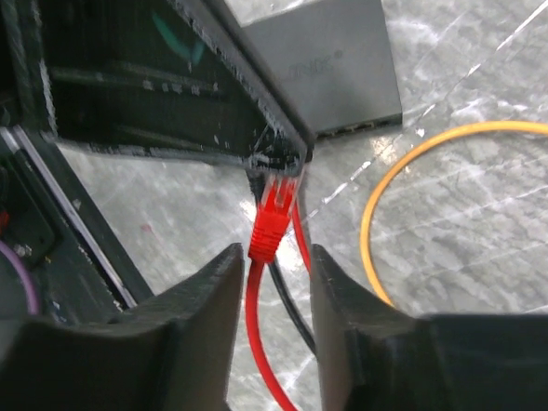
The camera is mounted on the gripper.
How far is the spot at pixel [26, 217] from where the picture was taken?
37.5 cm.

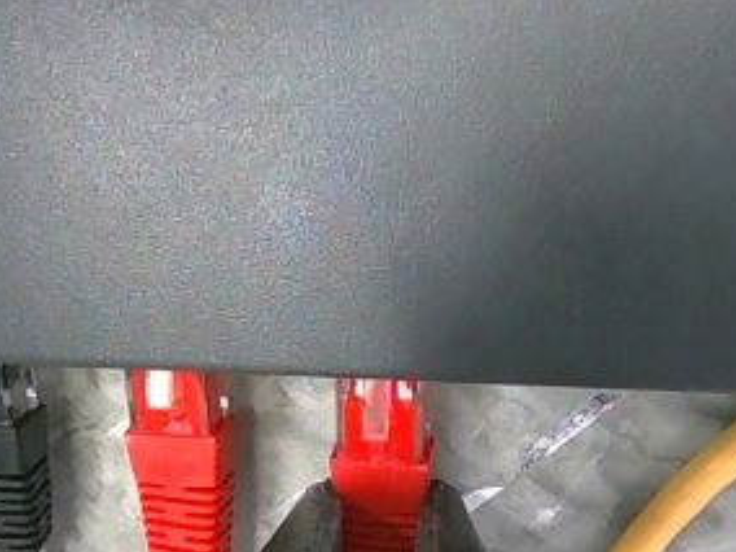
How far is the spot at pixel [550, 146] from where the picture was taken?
11.1 cm.

